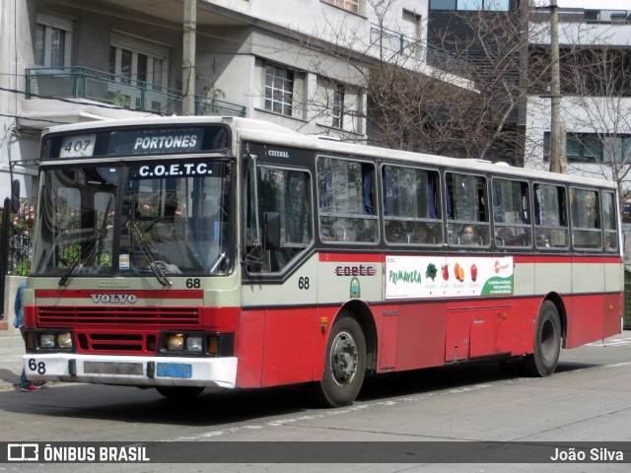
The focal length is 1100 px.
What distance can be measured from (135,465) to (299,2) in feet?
77.9

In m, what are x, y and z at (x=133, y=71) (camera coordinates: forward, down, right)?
(28.75, -4.31, -4.75)

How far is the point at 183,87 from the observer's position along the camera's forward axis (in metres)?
18.6

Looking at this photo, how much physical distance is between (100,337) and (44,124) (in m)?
14.5

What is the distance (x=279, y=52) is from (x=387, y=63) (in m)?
3.93

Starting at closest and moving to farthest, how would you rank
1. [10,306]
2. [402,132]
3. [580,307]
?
[580,307]
[10,306]
[402,132]

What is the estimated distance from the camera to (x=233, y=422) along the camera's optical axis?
11.2 metres

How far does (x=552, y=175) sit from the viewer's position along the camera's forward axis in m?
16.9

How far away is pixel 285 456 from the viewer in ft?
29.7

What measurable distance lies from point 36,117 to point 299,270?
574 inches

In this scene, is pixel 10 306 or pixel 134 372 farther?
pixel 10 306

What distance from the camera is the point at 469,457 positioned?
9180 millimetres

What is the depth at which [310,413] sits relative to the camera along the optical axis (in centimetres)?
1188

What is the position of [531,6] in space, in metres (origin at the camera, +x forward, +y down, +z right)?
(29.14, -6.09, 5.72)

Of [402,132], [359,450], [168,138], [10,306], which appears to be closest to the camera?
[359,450]

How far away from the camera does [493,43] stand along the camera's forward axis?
1217 inches

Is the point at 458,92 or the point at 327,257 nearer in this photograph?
the point at 327,257

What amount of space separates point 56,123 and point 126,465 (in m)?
17.1

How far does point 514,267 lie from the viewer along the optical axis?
15.6 m

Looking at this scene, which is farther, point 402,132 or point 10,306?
point 402,132

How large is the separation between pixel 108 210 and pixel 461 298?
17.5 feet

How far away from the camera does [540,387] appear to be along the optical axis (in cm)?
1498

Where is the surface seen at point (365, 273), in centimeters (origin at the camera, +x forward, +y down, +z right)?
(1262, 42, 57)
